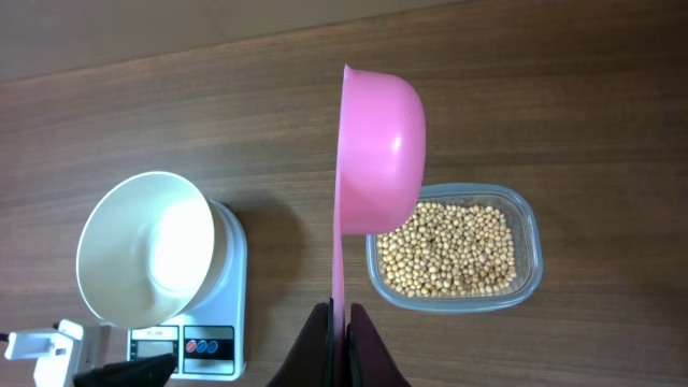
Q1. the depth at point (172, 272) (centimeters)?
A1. 42.0 cm

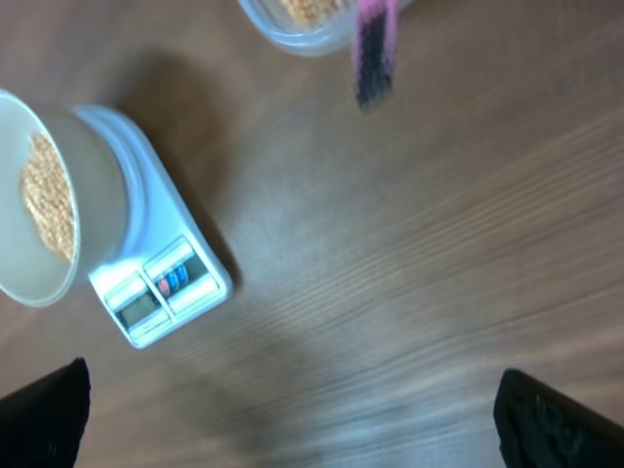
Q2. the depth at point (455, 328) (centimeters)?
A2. 28.9 cm

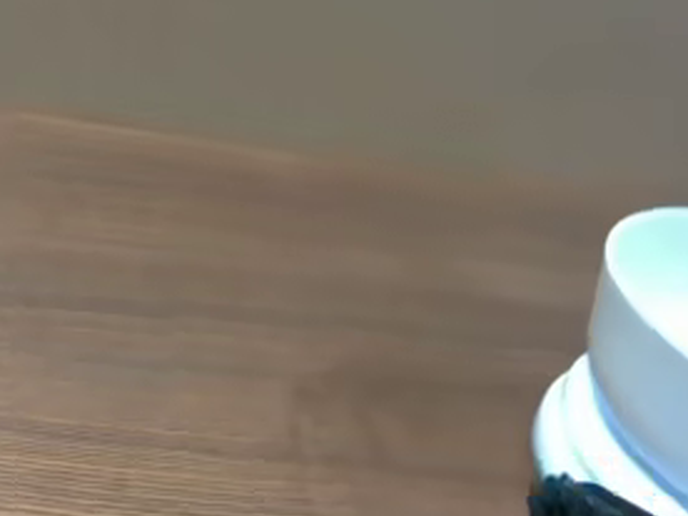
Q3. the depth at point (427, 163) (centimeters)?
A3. 65.6 cm

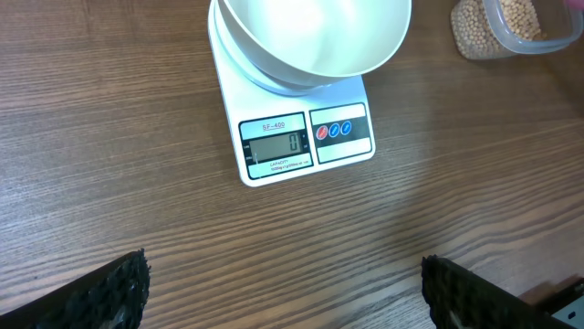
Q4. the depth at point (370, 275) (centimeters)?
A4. 32.2 cm

